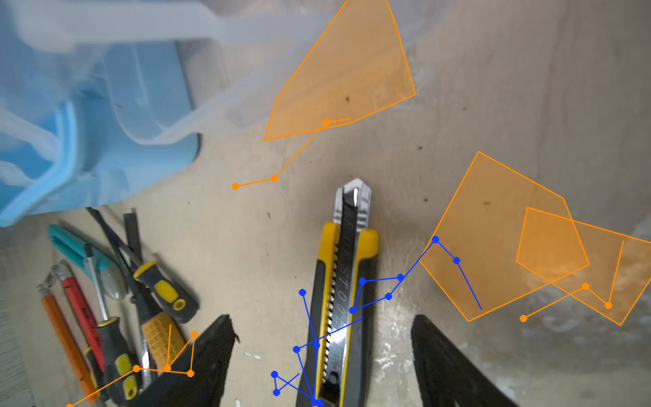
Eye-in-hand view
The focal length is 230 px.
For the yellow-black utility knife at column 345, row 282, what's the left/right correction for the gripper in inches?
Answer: right by 0.5
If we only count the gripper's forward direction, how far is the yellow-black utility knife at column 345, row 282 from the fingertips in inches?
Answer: 1.1
